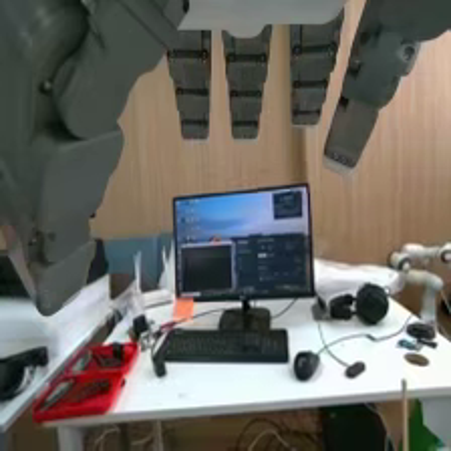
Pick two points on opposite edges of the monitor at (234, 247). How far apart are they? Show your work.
Real size ~ 53.0 cm
Endpoints: (176, 250), (311, 244)
Size in the image = sqrt((311 - 176)**2 + (250 - 244)**2) = 135 px
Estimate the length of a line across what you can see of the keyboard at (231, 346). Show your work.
Real size ~ 43.4 cm
Endpoints: (162, 345), (287, 347)
Size in the image = sqrt((287 - 162)**2 + (347 - 345)**2) = 125 px
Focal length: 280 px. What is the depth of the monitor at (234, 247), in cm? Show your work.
Depth = focal length * real size / size in the image = 280 * 53.0 / 135 = 109.9 cm
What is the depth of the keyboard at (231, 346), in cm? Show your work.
Depth = focal length * real size / size in the image = 280 * 43.4 / 125 = 97.2 cm
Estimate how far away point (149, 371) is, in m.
0.872
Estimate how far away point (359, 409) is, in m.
1.047
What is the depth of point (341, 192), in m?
2.504
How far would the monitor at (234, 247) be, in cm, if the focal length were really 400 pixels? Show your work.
Depth = focal length * real size / size in the image = 400 * 53.0 / 135 = 157.0 cm
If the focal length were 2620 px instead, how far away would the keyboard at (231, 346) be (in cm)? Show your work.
Depth = focal length * real size / size in the image = 2620 * 43.4 / 125 = 909.7 cm
